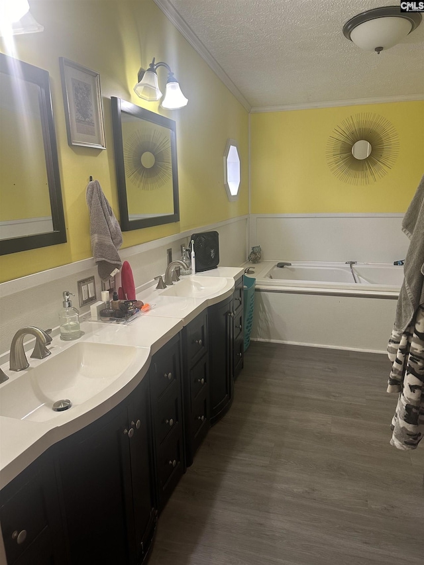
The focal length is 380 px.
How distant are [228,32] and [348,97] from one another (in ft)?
7.01

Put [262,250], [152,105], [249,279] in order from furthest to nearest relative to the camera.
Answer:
[262,250] → [249,279] → [152,105]

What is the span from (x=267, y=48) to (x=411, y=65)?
1321mm

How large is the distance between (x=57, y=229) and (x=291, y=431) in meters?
1.73

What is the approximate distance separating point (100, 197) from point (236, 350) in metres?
1.60

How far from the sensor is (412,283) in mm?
1269

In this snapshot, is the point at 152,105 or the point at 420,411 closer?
the point at 420,411

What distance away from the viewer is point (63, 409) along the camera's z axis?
1198 mm

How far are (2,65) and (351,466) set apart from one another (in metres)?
2.28

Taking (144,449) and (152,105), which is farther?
(152,105)

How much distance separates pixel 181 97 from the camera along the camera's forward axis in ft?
7.08

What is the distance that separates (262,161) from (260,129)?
1.19 ft

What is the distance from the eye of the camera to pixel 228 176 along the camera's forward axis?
3.89 metres

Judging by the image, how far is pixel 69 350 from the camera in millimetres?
1386

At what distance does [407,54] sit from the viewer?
2908 millimetres

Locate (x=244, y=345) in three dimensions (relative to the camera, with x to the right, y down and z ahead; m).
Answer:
(0.27, 0.52, 3.19)

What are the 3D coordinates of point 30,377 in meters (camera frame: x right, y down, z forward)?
(-0.57, 0.30, 1.21)

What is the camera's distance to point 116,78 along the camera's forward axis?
1837 millimetres

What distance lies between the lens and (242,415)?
8.02 feet

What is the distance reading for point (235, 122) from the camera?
3984 mm

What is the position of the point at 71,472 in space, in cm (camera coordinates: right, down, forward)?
(-37, 50, 100)

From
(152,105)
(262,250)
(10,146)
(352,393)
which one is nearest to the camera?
(10,146)

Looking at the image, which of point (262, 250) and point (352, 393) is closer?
point (352, 393)
